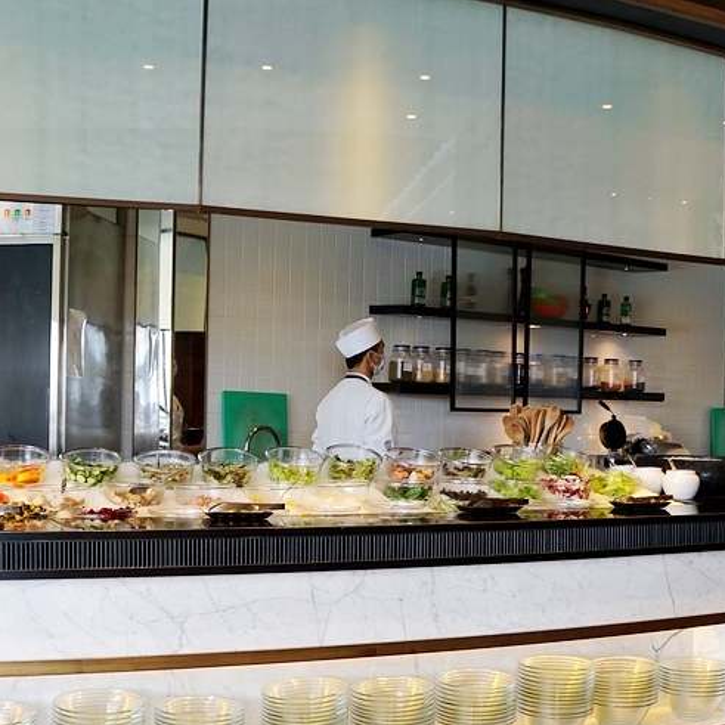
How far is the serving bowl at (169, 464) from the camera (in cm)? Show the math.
Edge pixels: (133, 461), (195, 467)
Real size ≈ 18.7 cm
Size in pixels = sqrt((195 - 133)^2 + (467 - 461)^2) = 62 px
Focal length ≈ 1130 px
Depth = focal length * real size / size in pixels = 1130 * 18.7 / 62 = 340.8 cm
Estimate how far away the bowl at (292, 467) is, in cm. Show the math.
Edge pixels: (265, 461), (324, 461)
Real size ≈ 18.5 cm
Size in pixels = 324 - 265 = 59 px
Depth = focal length * real size / size in pixels = 1130 * 18.5 / 59 = 354.3 cm
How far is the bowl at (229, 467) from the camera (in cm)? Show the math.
Edge pixels: (199, 461), (259, 461)
Real size ≈ 18.5 cm
Size in pixels = 259 - 199 = 60 px
Depth = focal length * real size / size in pixels = 1130 * 18.5 / 60 = 348.4 cm
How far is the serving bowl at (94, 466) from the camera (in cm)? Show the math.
Edge pixels: (62, 465), (121, 461)
Real size ≈ 18.9 cm
Size in pixels = sqrt((121 - 62)^2 + (465 - 461)^2) = 59 px
Depth = focal length * real size / size in pixels = 1130 * 18.9 / 59 = 362.0 cm
